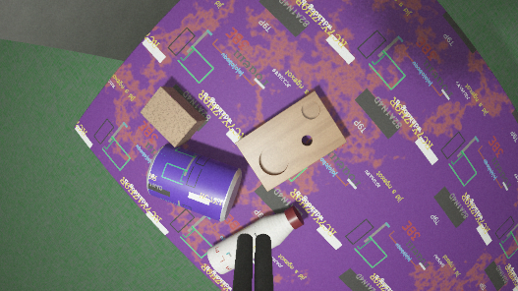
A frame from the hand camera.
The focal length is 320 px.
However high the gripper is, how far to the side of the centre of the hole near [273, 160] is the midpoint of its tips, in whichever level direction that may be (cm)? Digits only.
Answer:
2.1
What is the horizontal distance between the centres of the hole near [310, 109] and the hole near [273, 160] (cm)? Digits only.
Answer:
8.0
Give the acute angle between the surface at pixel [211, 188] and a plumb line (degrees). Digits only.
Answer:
70
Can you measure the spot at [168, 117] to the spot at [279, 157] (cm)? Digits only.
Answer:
15.3
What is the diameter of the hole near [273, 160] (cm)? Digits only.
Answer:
3.8
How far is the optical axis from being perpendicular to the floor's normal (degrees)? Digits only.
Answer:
80
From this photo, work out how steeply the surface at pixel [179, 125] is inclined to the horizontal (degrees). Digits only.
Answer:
0
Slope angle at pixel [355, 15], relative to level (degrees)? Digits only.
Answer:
0
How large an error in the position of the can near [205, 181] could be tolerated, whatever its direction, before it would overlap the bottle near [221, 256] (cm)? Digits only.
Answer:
3.0
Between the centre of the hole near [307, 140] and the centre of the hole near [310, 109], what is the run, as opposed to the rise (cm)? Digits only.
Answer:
3.9
